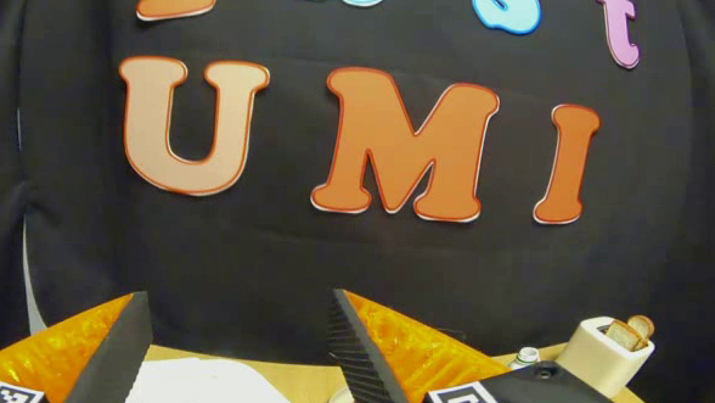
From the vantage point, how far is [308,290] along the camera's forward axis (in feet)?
2.748

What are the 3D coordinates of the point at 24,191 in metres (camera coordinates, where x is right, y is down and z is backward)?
(-0.782, 0.007, -0.684)

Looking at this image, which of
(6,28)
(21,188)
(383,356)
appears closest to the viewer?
(383,356)

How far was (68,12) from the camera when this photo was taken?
0.608 metres

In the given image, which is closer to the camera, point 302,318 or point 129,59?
point 129,59

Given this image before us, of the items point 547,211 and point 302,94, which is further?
point 547,211

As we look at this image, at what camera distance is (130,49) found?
66.6 centimetres

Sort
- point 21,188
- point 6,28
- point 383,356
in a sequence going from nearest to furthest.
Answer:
point 383,356, point 6,28, point 21,188

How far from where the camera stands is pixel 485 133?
2.656ft

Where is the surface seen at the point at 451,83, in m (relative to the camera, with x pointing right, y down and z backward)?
(0.211, -0.268, -0.777)

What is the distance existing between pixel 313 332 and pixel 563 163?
73.5 centimetres

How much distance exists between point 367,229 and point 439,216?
15.9 centimetres

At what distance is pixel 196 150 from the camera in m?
0.739

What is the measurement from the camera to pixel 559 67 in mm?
809

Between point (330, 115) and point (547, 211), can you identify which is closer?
point (330, 115)

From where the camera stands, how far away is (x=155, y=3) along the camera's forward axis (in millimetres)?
644

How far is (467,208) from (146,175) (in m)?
0.701

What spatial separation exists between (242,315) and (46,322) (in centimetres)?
57.1

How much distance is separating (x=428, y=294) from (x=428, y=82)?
1.716 feet

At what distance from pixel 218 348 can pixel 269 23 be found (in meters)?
0.862

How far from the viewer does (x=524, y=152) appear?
2.741 feet

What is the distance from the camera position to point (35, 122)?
25.76 inches

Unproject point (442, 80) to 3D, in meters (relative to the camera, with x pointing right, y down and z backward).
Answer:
(0.189, -0.272, -0.772)
